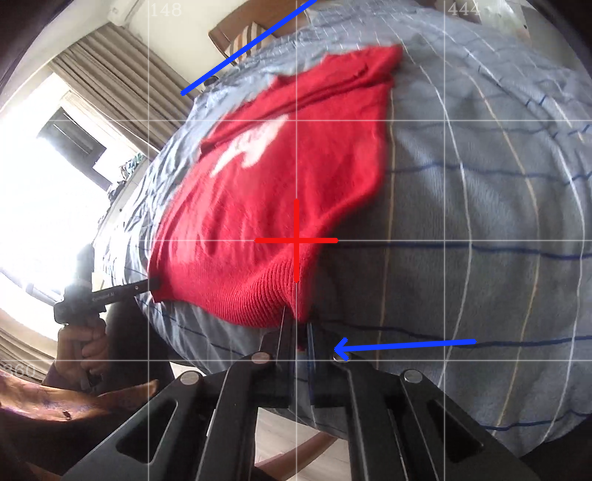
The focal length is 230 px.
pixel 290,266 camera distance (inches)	4.6
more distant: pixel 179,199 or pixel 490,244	pixel 179,199
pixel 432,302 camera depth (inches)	4.0
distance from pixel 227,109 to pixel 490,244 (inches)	26.8
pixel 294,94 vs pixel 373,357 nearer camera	pixel 373,357
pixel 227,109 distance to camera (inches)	21.2
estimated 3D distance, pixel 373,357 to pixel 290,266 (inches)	2.8
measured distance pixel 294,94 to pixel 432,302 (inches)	11.9
